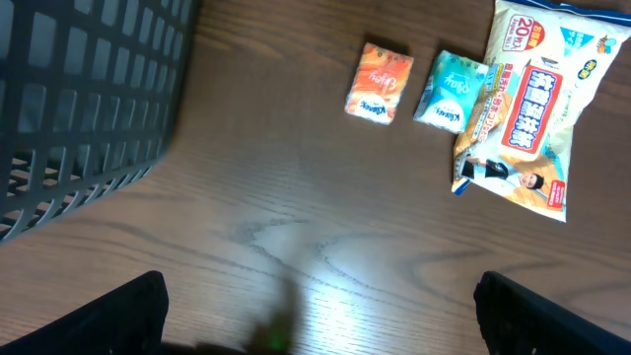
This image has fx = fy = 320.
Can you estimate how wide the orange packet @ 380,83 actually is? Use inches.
2.0 inches

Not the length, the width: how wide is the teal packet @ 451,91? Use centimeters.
5.2 centimeters

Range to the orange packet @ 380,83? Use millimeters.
332 millimeters

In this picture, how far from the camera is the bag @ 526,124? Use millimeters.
323 millimeters

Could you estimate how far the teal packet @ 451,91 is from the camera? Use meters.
0.326 meters

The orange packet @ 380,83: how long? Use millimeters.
73 millimeters

